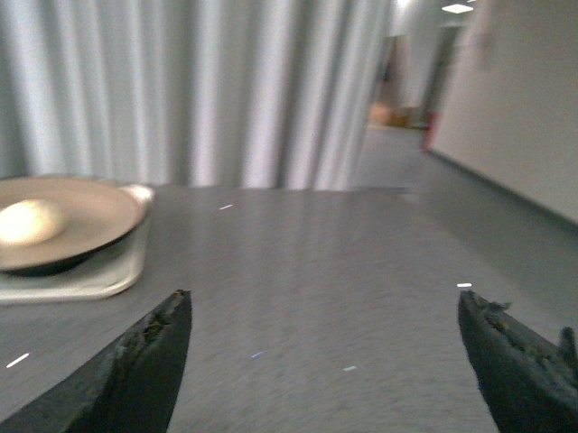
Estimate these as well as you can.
Do you know how far the fingertips are from the plate at pixel column 101, row 212 in m? Roughly is fine.
0.43

